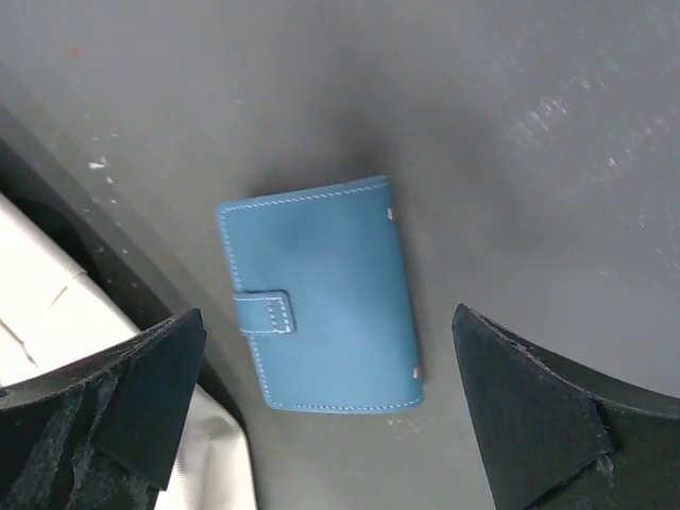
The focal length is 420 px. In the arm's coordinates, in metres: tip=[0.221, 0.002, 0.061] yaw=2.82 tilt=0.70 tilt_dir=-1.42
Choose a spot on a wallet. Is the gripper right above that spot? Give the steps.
Wallet: pixel (319, 298)
Spot straight below the gripper: (356, 288)
Offset right in the image ≈ -0.016 m
Offset up in the image ≈ -0.006 m
Image right, in the arm's axes = (cos(yaw), sin(yaw)) = (cos(2.82), sin(2.82)) = (-0.949, 0.316)
Image up, in the arm's axes = (-sin(yaw), cos(yaw)) = (-0.316, -0.949)
Move = offset right · image right + offset up · image up = -0.016 · (-0.949, 0.316) + (-0.006) · (-0.316, -0.949) = (0.017, 0.001) m
Target = tip + move = (0.221, 0.002) + (0.017, 0.001) = (0.238, 0.003) m
Distance to move = √(0.017² + 0.001²) = 0.017 m
Lined up (within 0.02 m)? 0.017 < 0.02, so yes
